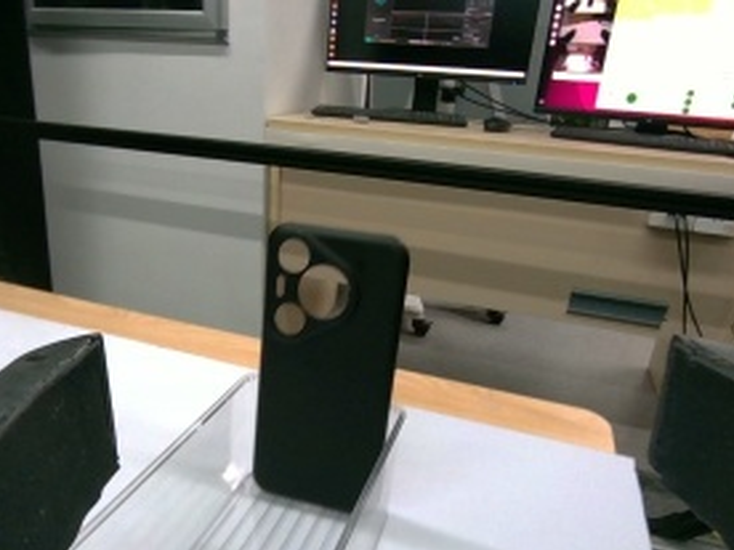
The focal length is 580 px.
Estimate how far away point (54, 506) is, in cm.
7.6
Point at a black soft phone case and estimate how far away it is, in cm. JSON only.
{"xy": [336, 269], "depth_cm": 30.0}
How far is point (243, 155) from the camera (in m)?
1.21
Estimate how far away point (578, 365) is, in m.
1.97
